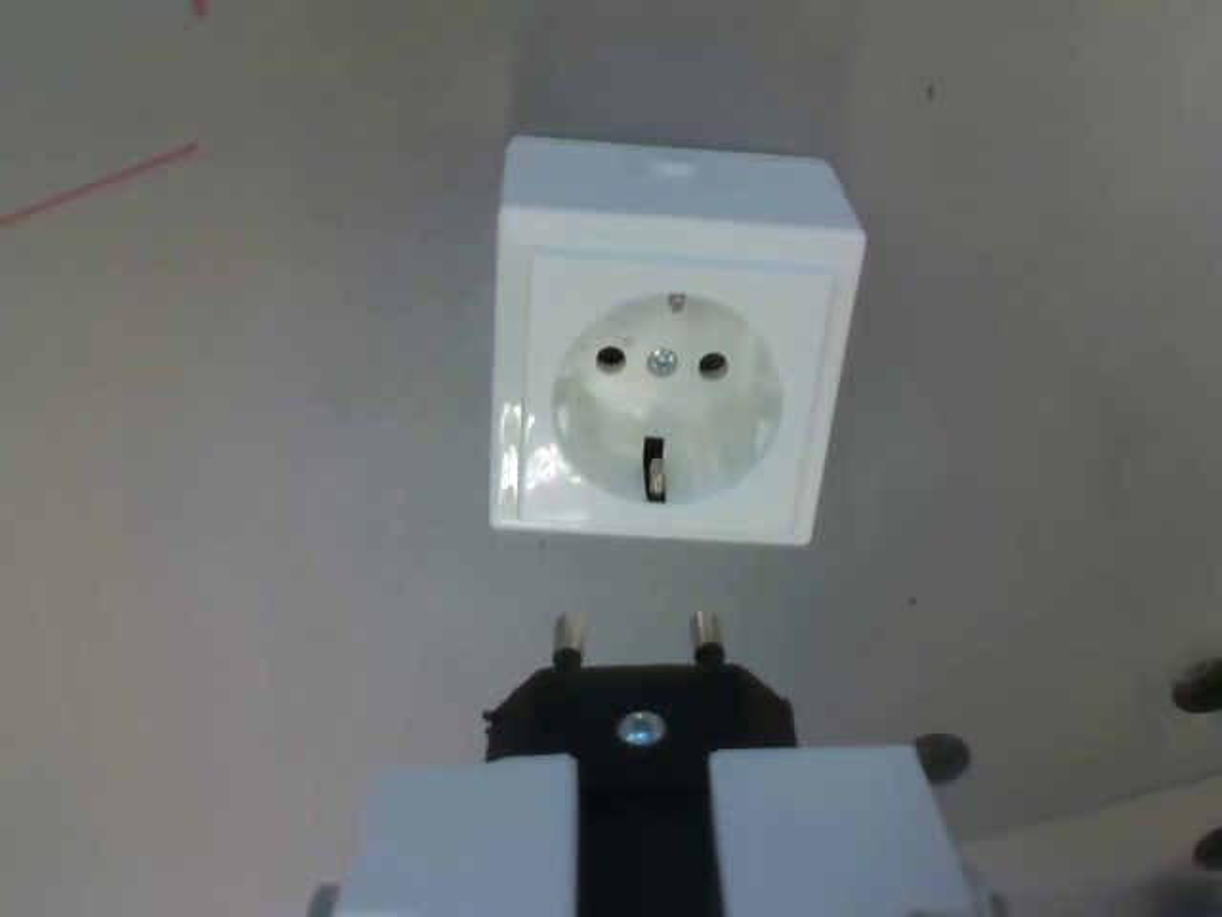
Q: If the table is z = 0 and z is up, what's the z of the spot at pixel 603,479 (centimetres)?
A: 4.9
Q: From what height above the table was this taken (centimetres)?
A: 23.2
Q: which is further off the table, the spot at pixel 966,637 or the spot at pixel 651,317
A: spot at pixel 651,317
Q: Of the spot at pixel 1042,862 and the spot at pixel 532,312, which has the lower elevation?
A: spot at pixel 1042,862
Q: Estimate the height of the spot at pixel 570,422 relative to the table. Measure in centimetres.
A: 4.7
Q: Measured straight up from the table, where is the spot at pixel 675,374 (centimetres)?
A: 3.4
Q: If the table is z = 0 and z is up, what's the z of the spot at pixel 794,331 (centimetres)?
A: 5.3
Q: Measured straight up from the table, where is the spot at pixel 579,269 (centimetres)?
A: 5.1
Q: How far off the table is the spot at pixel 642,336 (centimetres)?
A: 3.6
